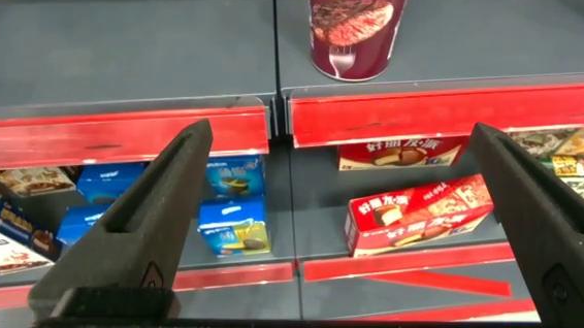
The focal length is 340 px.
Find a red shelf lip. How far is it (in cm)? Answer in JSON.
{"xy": [116, 137], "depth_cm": 25.1}
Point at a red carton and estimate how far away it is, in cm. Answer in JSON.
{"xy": [411, 216], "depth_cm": 50.2}
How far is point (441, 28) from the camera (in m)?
0.295
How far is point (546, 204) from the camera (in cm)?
8.6
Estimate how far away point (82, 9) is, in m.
0.317
